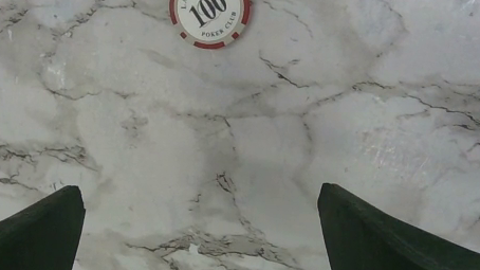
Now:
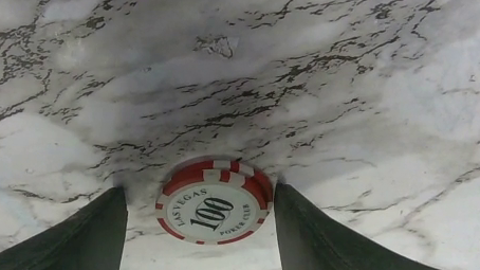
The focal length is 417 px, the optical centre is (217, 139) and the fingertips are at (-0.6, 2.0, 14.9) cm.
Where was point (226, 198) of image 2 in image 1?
out of view
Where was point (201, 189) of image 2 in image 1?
out of view
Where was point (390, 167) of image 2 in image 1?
[320, 45]
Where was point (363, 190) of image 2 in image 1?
[294, 56]
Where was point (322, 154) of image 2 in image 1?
[287, 4]
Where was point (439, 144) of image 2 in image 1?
[355, 42]
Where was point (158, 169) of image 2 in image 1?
out of view
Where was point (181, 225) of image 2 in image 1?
[183, 8]
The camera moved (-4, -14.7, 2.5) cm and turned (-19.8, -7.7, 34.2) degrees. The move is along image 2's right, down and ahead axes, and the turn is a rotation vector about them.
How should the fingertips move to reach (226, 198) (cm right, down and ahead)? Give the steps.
Match in image 1: out of view, so can't triangulate
Depth ≈ 14.1 cm
Right of the camera = (x - centre x) × depth / focal length = (226 - 217) × 14.1 / 417 = 0.3 cm
Down from the camera = (y - centre y) × depth / focal length = (198 - 139) × 14.1 / 417 = 2.0 cm
From the fingertips = (right, down, depth) - fingertips = (0.3, 2.0, 14.1) - (-0.6, 2.0, 14.9) = (0.9, 0.0, -0.8) cm
Between the fingers? yes
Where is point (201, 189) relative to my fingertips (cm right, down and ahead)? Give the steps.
Match in image 1: out of view, so can't triangulate
Depth ≈ 13.9 cm
Right of the camera = (x - centre x) × depth / focal length = (201 - 217) × 13.9 / 417 = -0.5 cm
Down from the camera = (y - centre y) × depth / focal length = (189 - 139) × 13.9 / 417 = 1.7 cm
From the fingertips = (right, down, depth) - fingertips = (-0.5, 1.7, 13.9) - (-0.6, 2.0, 14.9) = (0.1, -0.3, -1.0) cm
Between the fingers? yes
